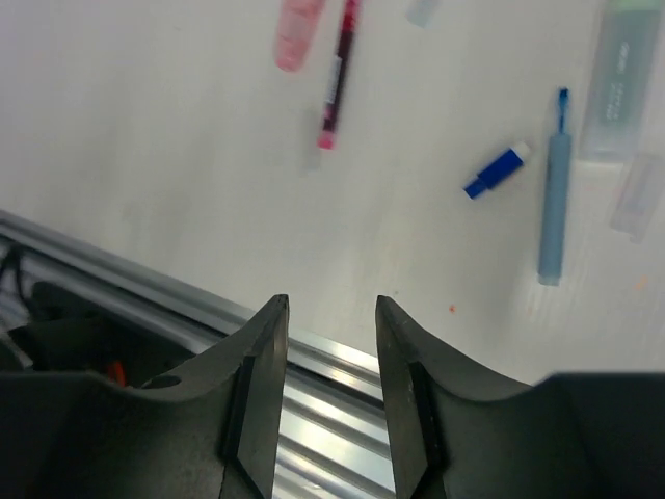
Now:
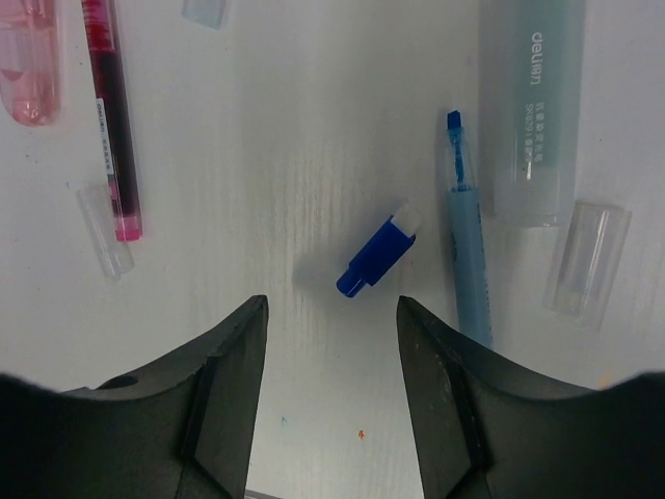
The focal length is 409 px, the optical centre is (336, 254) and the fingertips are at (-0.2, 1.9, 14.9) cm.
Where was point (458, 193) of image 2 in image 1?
[559, 136]
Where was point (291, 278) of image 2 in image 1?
[433, 181]
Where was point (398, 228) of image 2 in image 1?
[515, 153]
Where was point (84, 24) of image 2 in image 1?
[340, 14]
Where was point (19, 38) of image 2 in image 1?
[297, 19]
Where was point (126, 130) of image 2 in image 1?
[345, 78]
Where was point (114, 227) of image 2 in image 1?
[317, 137]
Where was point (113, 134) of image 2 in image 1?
[339, 79]
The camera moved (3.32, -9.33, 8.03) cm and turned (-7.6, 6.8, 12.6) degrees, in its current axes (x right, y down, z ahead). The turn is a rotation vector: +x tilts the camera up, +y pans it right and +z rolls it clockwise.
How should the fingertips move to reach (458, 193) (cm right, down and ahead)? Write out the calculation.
In image 1: (559, 136)
Lens distortion: small
With the camera's turn undone = (559, 136) rotated by (7.6, -6.8, -12.6) degrees = (474, 41)
Shift in y = 41 - 193 = -152 px
Pixels from centre = 41 - 254 = -213 px
Depth = (focal length * move down - pixels from centre * move ahead) / shift = (409 * (-9.33) - (-213) * 8.03) / (-152) = (-3815.97 - (-1710.39)) / (-152) = -2105.58 / (-152) = 13.9 cm
Right of the camera = (x - centre x) * depth / focal length = (458 - 336) * 13.9 / 409 = 4.1 cm
Down from the camera = (y - centre y) * depth / focal length = (193 - 254) * 13.9 / 409 = -2.1 cm
From the fingertips = (right, down, depth) - fingertips = (4.1, -2.1, 13.9) - (-0.2, 1.9, 14.9) = (4.3, -4.0, -1.0) cm
If I closed now, would that point be between the fingertips? no
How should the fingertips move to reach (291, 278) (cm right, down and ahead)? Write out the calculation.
In image 1: (433, 181)
Lens distortion: small
With the camera's turn undone = (433, 181) rotated by (7.6, -6.8, -12.6) degrees = (361, 111)
Shift in y = 111 - 278 = -167 px
Pixels from centre = 111 - 254 = -143 px
Depth = (focal length * move down - pixels from centre * move ahead) / shift = (409 * (-9.33) - (-143) * 8.03) / (-167) = (-3815.97 - (-1148.29)) / (-167) = -2667.68 / (-167) = 16.0 cm
Right of the camera = (x - centre x) * depth / focal length = (291 - 336) * 16.0 / 409 = -1.8 cm
Down from the camera = (y - centre y) * depth / focal length = (278 - 254) * 16.0 / 409 = 0.9 cm
From the fingertips = (right, down, depth) - fingertips = (-1.8, 0.9, 16.0) - (-0.2, 1.9, 14.9) = (-1.6, -1.0, 1.1) cm
If I closed now, would that point be between the fingertips? maybe
